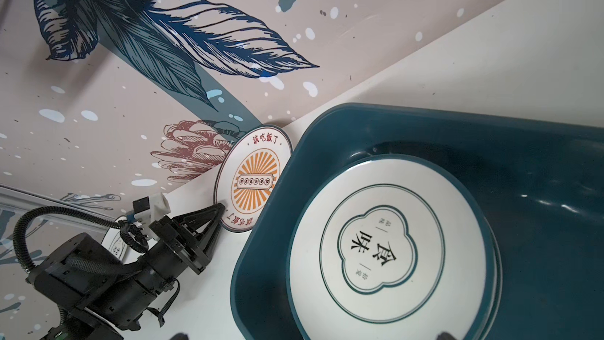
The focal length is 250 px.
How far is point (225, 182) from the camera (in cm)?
46.5
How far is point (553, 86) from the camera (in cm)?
22.6
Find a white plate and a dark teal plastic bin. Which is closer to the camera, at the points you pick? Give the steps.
White plate: at (395, 271), depth ≈ 20.9 cm
Dark teal plastic bin: at (565, 187), depth ≈ 17.9 cm
Comparison: 17.9 < 20.9
Closer to the camera: dark teal plastic bin
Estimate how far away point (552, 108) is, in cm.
22.1
